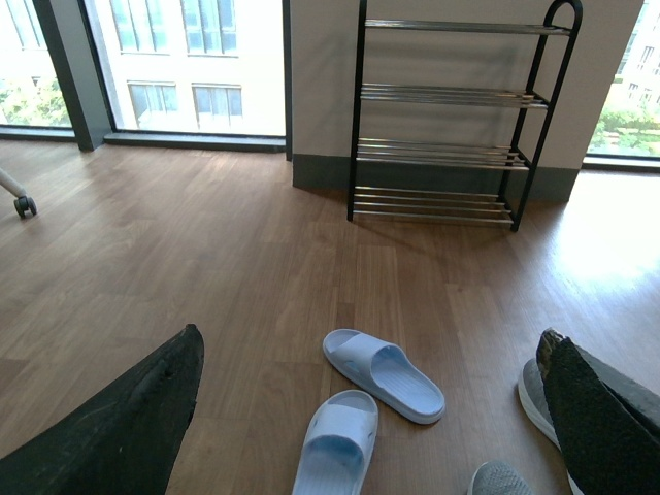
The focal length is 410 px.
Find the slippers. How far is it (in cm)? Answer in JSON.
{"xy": [336, 446], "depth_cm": 56.6}
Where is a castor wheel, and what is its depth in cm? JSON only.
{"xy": [20, 204], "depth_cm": 123.6}
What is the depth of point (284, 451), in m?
0.60
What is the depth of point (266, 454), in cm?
59.6
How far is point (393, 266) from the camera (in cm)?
99.2
